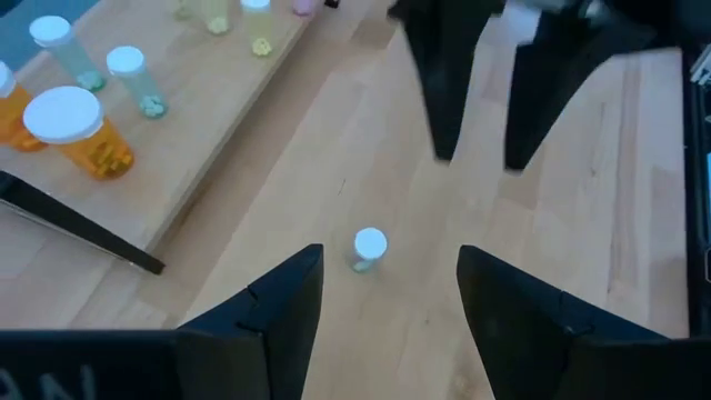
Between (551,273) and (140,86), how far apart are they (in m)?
0.428

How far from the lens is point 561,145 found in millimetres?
451

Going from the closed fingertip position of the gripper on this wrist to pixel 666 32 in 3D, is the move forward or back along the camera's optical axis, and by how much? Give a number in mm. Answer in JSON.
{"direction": "forward", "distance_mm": 58}

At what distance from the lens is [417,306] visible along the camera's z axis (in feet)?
1.122

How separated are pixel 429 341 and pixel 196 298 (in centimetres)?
21.3

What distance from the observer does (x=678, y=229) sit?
426 mm

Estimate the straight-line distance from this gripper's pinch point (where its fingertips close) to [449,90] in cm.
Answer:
9.2

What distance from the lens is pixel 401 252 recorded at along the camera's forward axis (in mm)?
361

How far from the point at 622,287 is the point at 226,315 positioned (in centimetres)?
44.8

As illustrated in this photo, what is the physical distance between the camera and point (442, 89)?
0.530 ft

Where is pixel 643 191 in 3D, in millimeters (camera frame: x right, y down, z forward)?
(353, -15, 441)

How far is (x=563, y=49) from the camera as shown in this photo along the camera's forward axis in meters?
0.167

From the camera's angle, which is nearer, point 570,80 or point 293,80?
point 570,80

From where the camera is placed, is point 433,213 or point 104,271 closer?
point 104,271

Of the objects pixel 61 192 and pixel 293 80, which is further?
pixel 293 80

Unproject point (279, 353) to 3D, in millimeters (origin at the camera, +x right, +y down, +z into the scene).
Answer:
(-15, 28, 67)

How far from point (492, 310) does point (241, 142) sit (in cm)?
35.0

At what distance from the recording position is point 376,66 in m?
0.456

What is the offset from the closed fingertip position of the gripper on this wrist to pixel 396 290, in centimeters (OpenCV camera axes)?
(2.6, 6.4, 23.5)

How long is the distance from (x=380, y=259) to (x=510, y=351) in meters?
0.280

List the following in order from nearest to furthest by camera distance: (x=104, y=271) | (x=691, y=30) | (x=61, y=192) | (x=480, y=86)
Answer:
(x=691, y=30) → (x=61, y=192) → (x=104, y=271) → (x=480, y=86)

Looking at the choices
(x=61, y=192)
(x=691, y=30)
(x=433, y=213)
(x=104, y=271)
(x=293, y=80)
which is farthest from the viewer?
(x=293, y=80)

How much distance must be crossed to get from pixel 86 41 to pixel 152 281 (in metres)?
0.247

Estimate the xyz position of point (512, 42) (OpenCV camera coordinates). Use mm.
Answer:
(222, -232, 515)

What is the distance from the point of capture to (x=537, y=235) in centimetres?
39.3

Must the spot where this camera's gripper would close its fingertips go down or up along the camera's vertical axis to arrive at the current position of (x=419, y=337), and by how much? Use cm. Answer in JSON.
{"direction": "down", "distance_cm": 10.4}

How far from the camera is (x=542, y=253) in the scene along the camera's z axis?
15.13 inches
